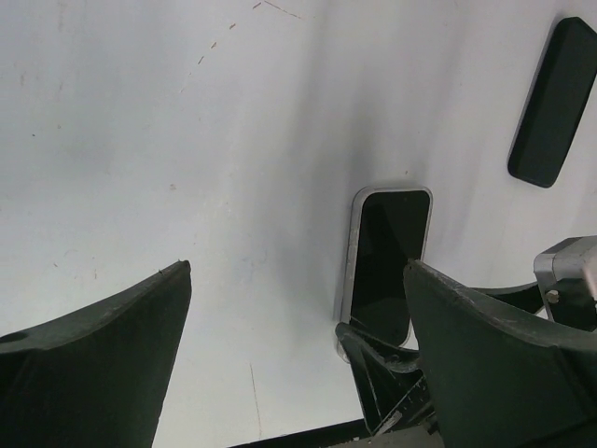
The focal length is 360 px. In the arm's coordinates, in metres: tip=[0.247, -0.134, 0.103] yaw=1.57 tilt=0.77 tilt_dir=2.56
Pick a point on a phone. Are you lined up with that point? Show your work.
Phone: pixel (566, 74)
Spot straight below the gripper: (226, 215)
Error right in the image: about 0.338 m
Error up in the image: about 0.099 m
Image right, in the arm's axes = (cos(yaw), sin(yaw)) = (cos(1.57), sin(1.57)) = (0.001, 1.000)
Image up, in the arm's axes = (-sin(yaw), cos(yaw)) = (-1.000, 0.001)
Move = error right * image right + error up * image up = 0.338 * (0.001, 1.000) + 0.099 * (-1.000, 0.001) = (-0.099, 0.338) m
New position = tip + move = (0.247, -0.134) + (-0.099, 0.338) = (0.148, 0.204) m
Length of the move = sqrt((-0.099)^2 + 0.338^2) = 0.352 m
Lined up (within 0.02 m)? 0.352 >= 0.02, so no
